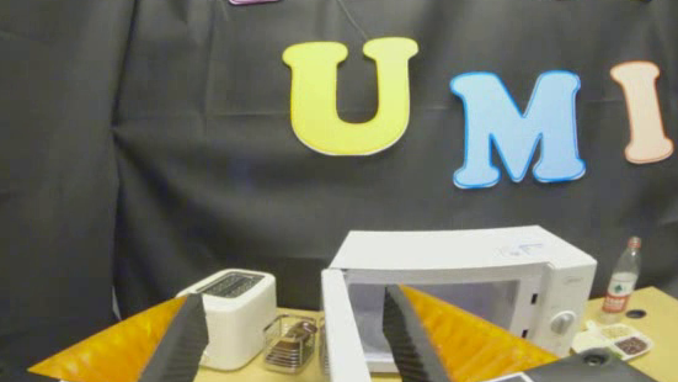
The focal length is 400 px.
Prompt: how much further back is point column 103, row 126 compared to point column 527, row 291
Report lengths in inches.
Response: About 15 in

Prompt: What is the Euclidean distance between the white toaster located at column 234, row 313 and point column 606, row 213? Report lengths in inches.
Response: About 38 in

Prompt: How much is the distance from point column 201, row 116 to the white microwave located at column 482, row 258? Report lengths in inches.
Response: About 32 in

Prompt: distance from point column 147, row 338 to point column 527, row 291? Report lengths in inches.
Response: About 24 in

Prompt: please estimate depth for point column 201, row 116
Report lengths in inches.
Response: About 40 in

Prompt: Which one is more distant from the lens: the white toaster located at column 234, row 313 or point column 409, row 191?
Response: Point column 409, row 191

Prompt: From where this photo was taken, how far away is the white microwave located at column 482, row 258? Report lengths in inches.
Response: About 24 in

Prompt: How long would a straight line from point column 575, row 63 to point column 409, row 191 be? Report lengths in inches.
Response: About 24 in

